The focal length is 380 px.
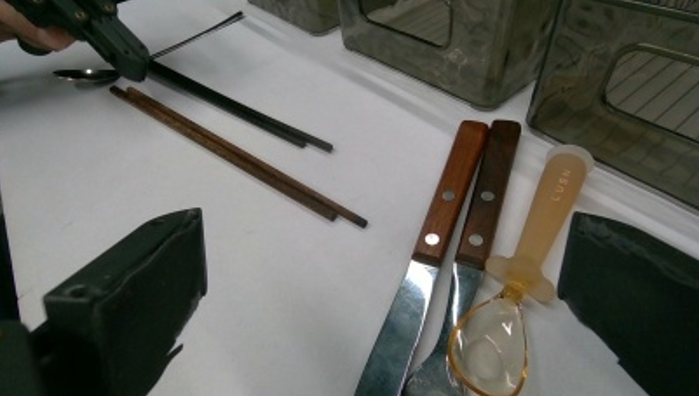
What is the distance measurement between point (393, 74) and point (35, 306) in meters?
0.253

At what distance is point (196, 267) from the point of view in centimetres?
8.0

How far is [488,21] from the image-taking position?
0.198m

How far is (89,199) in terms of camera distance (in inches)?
9.02

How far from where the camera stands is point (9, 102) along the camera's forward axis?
1.092 feet

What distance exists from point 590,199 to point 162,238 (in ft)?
0.614

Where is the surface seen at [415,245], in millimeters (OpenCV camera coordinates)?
(31, 22, 177)

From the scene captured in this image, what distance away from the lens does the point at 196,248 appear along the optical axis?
8.0 centimetres

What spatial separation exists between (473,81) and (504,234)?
0.102 meters

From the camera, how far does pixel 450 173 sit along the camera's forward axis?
0.628ft

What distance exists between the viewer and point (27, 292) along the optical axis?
18.7 cm

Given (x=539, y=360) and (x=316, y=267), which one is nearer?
(x=539, y=360)

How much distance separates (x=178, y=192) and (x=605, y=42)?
0.749ft

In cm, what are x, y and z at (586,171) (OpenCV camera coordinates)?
(10.9, -1.2, 17.4)

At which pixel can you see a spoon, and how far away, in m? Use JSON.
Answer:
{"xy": [532, 246], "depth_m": 0.154}

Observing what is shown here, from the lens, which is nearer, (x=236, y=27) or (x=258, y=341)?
(x=258, y=341)

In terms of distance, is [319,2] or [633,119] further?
[319,2]

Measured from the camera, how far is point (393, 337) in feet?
0.477
